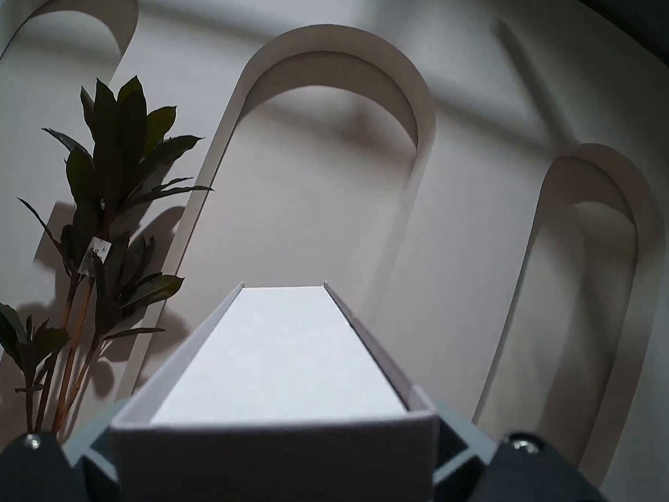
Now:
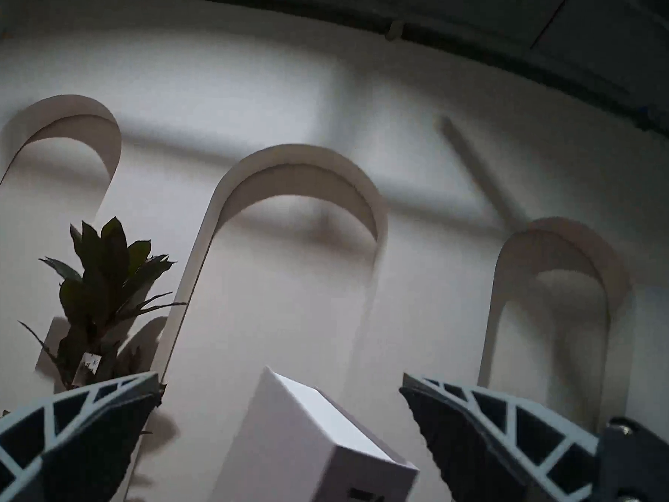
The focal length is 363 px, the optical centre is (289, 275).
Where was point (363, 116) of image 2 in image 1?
[415, 6]
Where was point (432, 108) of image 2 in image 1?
[488, 10]
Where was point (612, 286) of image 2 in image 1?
[643, 228]
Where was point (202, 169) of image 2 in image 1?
[230, 45]
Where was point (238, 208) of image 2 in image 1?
[266, 95]
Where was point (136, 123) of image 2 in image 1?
out of view
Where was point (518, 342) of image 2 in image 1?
[548, 269]
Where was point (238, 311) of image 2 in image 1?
[260, 210]
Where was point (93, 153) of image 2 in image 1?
[104, 28]
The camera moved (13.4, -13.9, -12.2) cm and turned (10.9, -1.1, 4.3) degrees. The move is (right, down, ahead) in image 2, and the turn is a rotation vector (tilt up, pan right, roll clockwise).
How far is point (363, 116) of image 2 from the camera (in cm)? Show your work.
Match in image 1: (415, 6)
Lens distortion: too large to triangulate
Depth by eye ≈ 172.8 cm
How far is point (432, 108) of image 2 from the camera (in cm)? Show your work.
Match in image 1: (488, 10)
Lens distortion: too large to triangulate
Depth by eye ≈ 174.9 cm
